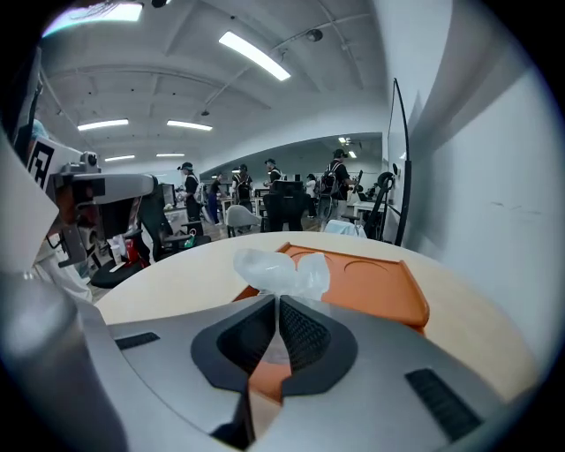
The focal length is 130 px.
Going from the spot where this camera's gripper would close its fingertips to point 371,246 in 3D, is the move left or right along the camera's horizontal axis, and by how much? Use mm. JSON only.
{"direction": "right", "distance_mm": 348}

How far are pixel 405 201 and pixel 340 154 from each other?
1.745 m

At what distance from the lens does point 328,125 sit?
2258 millimetres

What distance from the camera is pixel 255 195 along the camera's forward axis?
13.393 feet

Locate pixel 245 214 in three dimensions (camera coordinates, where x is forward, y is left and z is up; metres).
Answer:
(1.590, 0.440, 0.158)

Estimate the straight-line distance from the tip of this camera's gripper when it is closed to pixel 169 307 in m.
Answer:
0.281

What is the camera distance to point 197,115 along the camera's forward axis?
2.863 meters

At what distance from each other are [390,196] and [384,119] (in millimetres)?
1858

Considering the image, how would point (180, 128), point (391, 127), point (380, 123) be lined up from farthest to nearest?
1. point (180, 128)
2. point (380, 123)
3. point (391, 127)

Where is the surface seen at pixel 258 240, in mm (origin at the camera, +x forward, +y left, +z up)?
(539, 97, -52)

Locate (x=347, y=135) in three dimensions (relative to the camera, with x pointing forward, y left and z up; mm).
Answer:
(2188, -1297, 1837)

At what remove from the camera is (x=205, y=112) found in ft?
6.725

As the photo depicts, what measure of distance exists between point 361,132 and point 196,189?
310.9 cm

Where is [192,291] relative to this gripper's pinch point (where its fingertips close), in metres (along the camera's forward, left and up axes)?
(0.154, 0.201, -0.096)

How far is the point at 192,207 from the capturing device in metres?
1.978

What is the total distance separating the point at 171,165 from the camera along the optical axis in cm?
456.0

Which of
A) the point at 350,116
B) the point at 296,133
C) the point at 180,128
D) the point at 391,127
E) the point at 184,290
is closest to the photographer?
the point at 184,290

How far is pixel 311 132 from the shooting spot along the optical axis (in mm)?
2517

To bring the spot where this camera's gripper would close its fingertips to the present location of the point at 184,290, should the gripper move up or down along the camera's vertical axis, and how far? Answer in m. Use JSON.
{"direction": "down", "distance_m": 0.097}

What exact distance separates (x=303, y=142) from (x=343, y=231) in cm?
264.0

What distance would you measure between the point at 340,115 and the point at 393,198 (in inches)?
88.82

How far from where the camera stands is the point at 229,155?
4253 millimetres

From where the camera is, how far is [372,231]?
1.162m

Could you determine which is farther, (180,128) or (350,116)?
(180,128)

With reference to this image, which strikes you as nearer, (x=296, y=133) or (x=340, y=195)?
(x=340, y=195)

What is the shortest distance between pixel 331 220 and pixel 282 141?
276.7 centimetres
